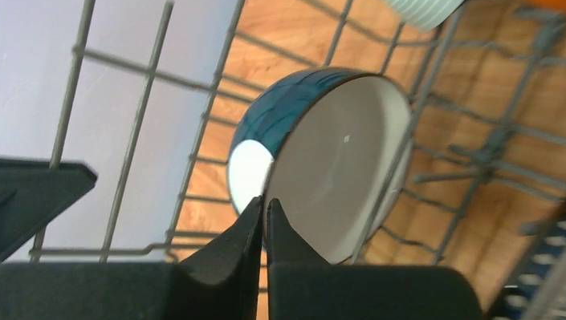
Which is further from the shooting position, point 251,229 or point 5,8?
point 5,8

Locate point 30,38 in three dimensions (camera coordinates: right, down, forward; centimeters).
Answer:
(-39.9, -19.2, 53.8)

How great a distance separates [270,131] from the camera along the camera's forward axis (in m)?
0.15

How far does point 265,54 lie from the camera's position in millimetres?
513

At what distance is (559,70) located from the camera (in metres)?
0.21

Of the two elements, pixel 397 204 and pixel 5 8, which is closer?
pixel 397 204

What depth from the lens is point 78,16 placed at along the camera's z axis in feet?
1.84

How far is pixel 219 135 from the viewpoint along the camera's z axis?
58.7cm

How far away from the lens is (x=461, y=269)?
23.3 cm

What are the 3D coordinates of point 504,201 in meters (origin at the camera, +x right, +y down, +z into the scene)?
(0.142, 0.027, 0.220)

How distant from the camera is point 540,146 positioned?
0.21 m

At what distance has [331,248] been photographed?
200 mm

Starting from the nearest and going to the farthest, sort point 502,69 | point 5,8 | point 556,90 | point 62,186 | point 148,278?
1. point 148,278
2. point 62,186
3. point 556,90
4. point 502,69
5. point 5,8

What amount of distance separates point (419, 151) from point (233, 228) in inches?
8.38

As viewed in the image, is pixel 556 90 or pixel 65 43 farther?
pixel 65 43

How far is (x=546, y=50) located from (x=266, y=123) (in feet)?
0.63

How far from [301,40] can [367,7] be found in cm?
10.7

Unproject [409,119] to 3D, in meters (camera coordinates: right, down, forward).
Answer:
(0.070, -0.022, 0.192)

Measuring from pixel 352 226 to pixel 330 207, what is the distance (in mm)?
19

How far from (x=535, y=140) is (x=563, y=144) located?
1.4 centimetres

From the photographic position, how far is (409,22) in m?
0.21

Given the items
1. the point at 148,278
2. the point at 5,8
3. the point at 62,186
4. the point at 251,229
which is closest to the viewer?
the point at 148,278

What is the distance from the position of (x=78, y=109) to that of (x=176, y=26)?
9.06 inches
